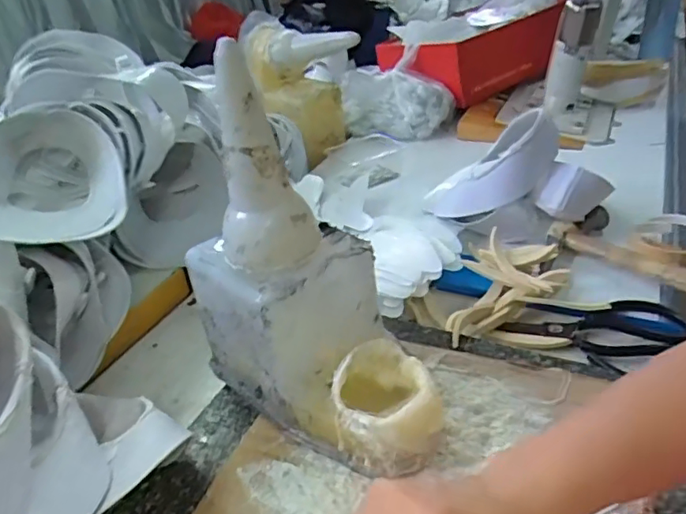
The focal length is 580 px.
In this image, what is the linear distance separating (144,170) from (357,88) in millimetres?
457

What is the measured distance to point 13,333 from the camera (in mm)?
371

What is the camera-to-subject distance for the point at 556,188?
611 mm

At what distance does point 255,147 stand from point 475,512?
25.3cm

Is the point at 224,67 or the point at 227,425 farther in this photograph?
the point at 227,425

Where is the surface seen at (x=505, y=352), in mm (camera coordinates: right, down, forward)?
(141, 83, 500)

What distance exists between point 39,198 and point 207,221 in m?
0.226

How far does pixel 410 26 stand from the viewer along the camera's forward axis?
110.7 centimetres

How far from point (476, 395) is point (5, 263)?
0.390 meters

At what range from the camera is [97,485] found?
356 mm

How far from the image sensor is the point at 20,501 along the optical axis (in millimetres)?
312

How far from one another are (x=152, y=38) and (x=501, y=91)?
83.58 inches

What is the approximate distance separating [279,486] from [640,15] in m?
1.477

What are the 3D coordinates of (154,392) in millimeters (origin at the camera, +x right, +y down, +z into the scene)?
(-170, 122, 526)

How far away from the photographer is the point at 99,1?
8.175 ft

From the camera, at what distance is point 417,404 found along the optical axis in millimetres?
379

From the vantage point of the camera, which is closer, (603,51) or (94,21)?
(603,51)

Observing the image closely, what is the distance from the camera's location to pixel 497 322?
546mm

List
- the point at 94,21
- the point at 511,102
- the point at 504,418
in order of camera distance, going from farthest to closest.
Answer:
1. the point at 94,21
2. the point at 511,102
3. the point at 504,418

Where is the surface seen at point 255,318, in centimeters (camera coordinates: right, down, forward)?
(-5.9, 4.1, 38.9)

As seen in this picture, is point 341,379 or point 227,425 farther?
point 227,425

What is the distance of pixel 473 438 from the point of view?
0.412 metres

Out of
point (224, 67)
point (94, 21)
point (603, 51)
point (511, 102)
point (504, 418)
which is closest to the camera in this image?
point (224, 67)
